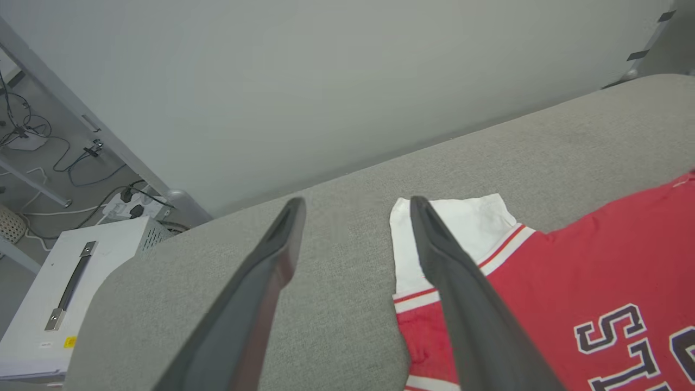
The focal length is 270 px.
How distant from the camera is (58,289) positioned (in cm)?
54.3

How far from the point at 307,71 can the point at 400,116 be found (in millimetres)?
224

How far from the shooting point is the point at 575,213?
292 mm

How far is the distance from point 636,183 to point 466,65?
34.1 cm

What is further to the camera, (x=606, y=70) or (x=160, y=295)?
(x=606, y=70)

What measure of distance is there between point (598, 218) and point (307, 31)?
45.4cm

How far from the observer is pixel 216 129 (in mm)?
492

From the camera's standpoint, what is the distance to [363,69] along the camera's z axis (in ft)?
1.559

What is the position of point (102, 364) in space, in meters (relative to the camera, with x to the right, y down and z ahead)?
(-0.267, 0.195, 0.269)

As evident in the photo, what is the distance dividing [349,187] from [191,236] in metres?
0.232

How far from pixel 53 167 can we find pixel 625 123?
76.49 inches

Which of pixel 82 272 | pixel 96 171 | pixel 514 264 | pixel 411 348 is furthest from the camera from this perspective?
pixel 96 171

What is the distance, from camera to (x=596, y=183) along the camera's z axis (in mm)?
315

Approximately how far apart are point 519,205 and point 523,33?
0.396 m

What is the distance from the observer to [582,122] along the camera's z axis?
0.400 m

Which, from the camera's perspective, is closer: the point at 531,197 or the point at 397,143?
the point at 531,197

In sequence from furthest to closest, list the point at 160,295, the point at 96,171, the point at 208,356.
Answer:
1. the point at 96,171
2. the point at 160,295
3. the point at 208,356

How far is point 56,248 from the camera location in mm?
620

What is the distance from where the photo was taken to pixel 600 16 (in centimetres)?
51.4

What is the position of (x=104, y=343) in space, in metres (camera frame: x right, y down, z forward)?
(-0.278, 0.181, 0.285)

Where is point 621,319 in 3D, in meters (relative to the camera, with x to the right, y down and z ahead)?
(0.242, 0.119, 0.220)

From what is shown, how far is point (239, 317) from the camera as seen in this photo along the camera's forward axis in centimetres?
6.2

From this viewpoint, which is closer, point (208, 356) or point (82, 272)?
point (208, 356)
